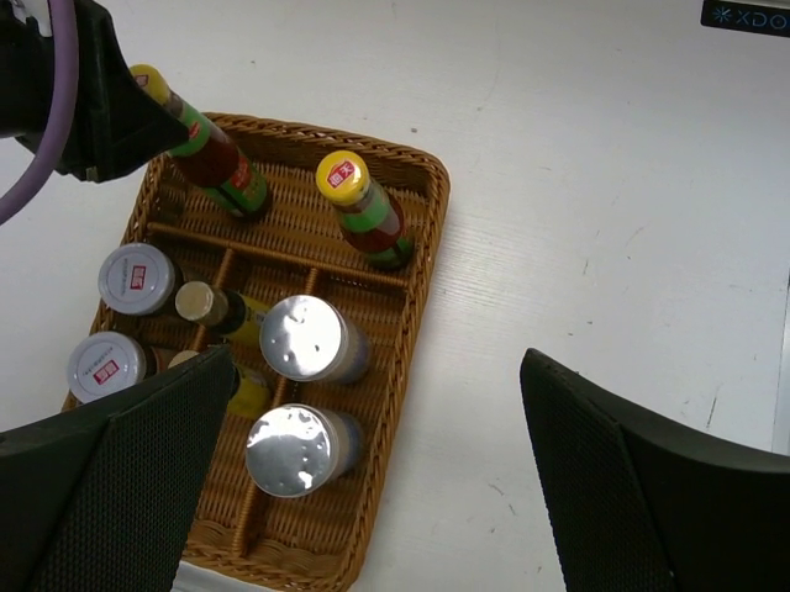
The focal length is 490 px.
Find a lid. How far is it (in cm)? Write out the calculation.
Pixel: (108, 363)
Edge pixels: (68, 377), (141, 349)
Apparent size = sqrt((141 - 68)^2 + (377 - 349)^2) = 78 px
Real size ≈ 6.3 cm
Depth = focal length * real size / apparent size = 490 * 6.3 / 78 = 39.6 cm
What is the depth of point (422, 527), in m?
0.445
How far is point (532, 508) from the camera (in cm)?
44.0
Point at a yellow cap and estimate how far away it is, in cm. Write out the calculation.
Pixel: (341, 175)
Edge pixels: (342, 151), (342, 205)
Apparent size = 205 - 151 = 54 px
Real size ≈ 3.4 cm
Depth = focal length * real size / apparent size = 490 * 3.4 / 54 = 30.9 cm
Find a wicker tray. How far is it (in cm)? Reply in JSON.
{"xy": [305, 543], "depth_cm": 44.3}
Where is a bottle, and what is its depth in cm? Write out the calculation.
Pixel: (372, 218)
Edge pixels: (340, 224), (391, 197)
Apparent size = sqrt((391 - 340)^2 + (224 - 197)^2) = 58 px
Real size ≈ 4.4 cm
Depth = focal length * real size / apparent size = 490 * 4.4 / 58 = 37.2 cm
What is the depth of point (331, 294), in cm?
48.6
